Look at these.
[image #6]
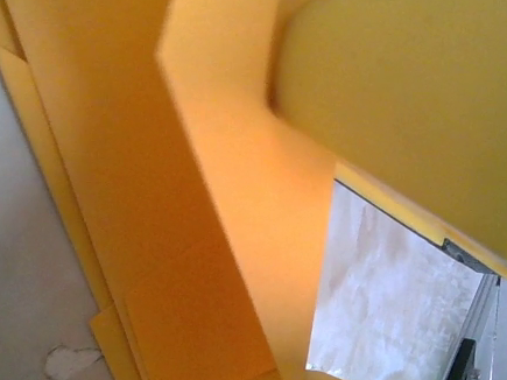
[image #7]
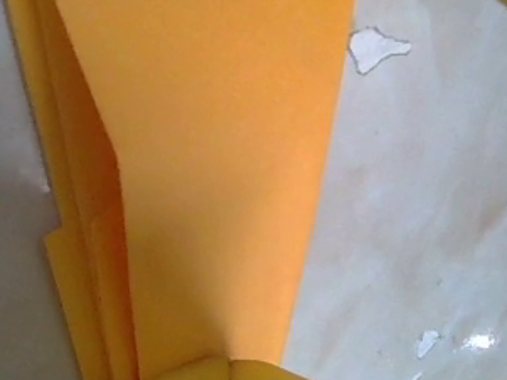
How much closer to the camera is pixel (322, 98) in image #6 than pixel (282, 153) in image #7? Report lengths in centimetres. 3.7 cm
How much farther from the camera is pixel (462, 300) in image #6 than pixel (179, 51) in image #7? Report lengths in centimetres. 27.6 cm
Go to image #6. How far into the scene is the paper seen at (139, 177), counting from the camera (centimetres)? 7.4 cm
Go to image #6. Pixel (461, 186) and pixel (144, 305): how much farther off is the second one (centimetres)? 3.3 cm
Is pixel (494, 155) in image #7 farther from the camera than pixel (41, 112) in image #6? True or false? true
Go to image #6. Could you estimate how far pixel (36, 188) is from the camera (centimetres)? 6.5 cm
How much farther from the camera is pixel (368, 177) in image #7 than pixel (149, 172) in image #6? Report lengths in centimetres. 3.5 cm
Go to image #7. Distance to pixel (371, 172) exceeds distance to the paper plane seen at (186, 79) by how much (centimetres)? 3.4 cm
